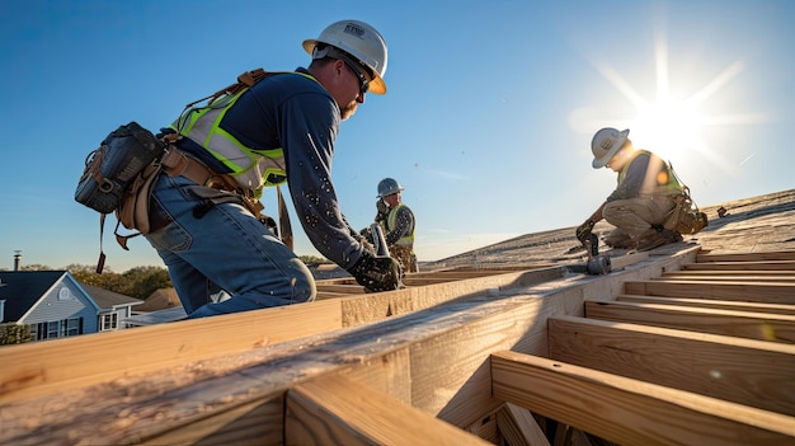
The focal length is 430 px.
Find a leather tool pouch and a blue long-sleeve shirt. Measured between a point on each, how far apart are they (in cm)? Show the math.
Leather tool pouch: pixel (116, 167), depth ≈ 115.4 cm
Blue long-sleeve shirt: pixel (301, 148), depth ≈ 120.9 cm
Difference across the image ≈ 48.7 cm
Depth difference = 120.9 − 115.4 = 5.5 cm
Distance = √(difference across the image² + depth difference²) = √(48.7² + 5.5²) = 49.0 cm
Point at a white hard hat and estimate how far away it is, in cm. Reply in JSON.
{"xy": [357, 47], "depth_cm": 152.8}
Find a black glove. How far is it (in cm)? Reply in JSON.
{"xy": [376, 272], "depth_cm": 130.5}
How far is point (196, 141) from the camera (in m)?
1.28
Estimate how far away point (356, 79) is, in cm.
151.8
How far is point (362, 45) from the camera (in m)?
1.55
